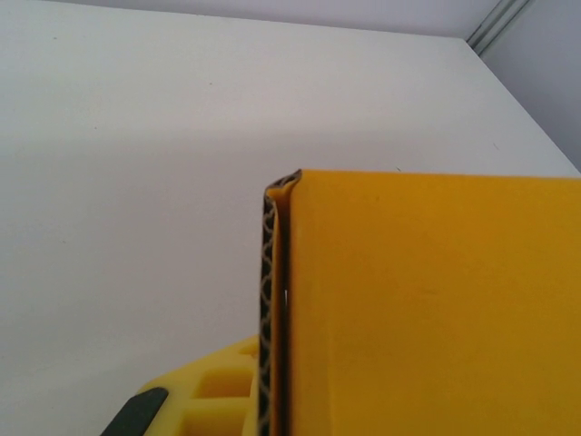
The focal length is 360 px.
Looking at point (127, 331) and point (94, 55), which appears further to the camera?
point (94, 55)

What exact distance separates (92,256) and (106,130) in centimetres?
10.6

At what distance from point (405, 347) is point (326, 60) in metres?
0.435

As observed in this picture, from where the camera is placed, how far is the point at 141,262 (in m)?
0.229

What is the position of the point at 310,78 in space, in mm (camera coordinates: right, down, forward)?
(26, -159, 405)

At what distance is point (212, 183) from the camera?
0.282m

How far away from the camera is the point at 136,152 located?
0.271m

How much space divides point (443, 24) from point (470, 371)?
68.7 centimetres

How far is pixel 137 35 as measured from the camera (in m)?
0.338

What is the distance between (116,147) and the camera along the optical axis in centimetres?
26.6

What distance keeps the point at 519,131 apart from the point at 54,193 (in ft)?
1.980

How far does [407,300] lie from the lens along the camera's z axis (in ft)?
0.221

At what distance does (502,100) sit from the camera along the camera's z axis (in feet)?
1.887

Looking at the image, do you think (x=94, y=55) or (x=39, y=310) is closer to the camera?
(x=39, y=310)

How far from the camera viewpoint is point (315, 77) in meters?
0.410

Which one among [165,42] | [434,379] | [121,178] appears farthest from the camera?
[165,42]

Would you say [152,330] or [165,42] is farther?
[165,42]

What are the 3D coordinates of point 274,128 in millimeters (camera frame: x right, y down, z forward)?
(-12, -86, 341)

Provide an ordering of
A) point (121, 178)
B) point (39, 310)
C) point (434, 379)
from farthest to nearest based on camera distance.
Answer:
point (121, 178), point (39, 310), point (434, 379)

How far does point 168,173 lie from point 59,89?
10.9cm

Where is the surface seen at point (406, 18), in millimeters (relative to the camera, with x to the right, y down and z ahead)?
(185, -309, 548)

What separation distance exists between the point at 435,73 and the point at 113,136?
0.469 m

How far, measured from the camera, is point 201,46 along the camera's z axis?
1.195 feet
